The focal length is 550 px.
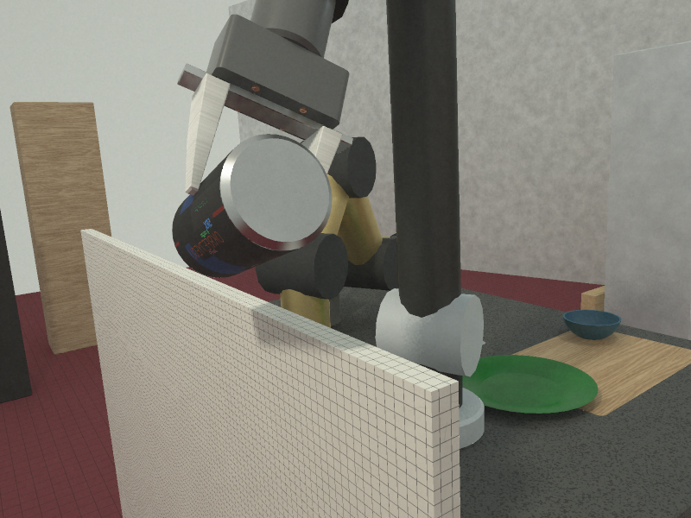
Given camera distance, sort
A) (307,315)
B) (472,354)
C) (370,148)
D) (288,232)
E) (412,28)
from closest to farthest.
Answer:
1. (288,232)
2. (412,28)
3. (472,354)
4. (307,315)
5. (370,148)

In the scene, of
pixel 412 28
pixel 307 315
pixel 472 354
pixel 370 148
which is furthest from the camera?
pixel 370 148

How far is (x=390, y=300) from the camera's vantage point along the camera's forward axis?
25.87 inches

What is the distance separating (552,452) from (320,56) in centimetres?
50.1

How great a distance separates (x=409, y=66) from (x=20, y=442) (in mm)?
2074

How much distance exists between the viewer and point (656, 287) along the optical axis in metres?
1.770

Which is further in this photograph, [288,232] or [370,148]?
[370,148]

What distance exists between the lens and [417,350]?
62.6cm

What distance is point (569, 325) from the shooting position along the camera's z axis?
962 mm

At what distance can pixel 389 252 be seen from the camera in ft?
3.405

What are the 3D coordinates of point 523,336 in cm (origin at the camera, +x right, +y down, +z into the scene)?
(32.4, 14.1, 99.6)

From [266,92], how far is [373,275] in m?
0.705

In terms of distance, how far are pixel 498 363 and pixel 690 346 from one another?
1.115 feet

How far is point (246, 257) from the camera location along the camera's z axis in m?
0.319

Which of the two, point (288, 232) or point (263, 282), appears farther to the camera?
point (263, 282)

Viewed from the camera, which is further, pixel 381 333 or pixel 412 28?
pixel 381 333

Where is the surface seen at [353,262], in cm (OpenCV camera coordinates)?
(1.6, 0.7, 104.8)

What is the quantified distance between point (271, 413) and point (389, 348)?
225 mm

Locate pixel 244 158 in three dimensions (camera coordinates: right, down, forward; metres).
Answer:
(-0.053, -0.053, 0.289)

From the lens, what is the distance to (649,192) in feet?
5.710

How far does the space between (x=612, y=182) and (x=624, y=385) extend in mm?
1250

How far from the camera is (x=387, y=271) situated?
3.397 ft

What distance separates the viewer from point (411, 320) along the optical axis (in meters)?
0.628
